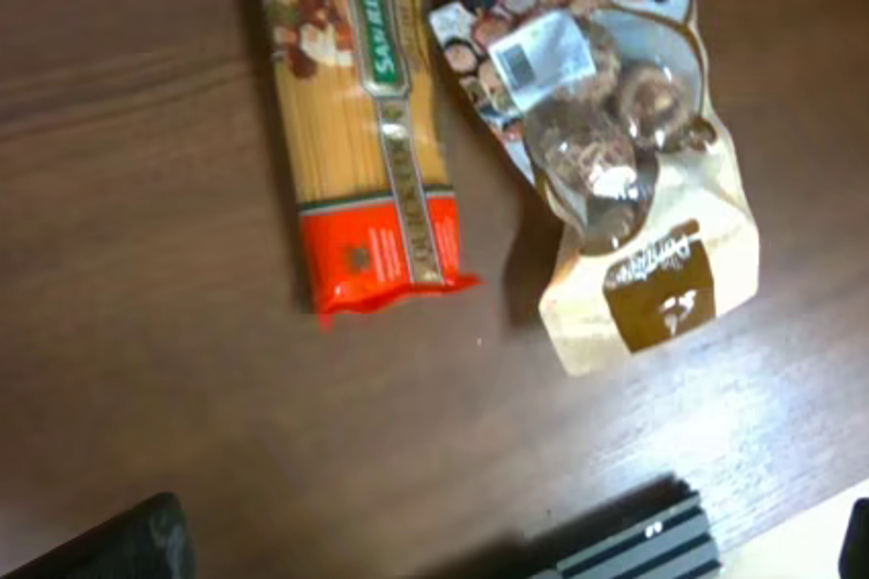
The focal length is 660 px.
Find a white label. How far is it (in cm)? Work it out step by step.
Position in the image: (539, 56)
Endpoints: (502, 80), (583, 37)
Size in pixels = sqrt((583 - 502)^2 + (80 - 37)^2) = 92 px
Actual size ≈ 5.0 cm
Depth = focal length * actual size / size in pixels = 660 * 5.0 / 92 = 35.9 cm
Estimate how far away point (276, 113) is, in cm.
35.6
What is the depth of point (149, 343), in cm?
35.1
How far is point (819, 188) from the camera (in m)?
0.441
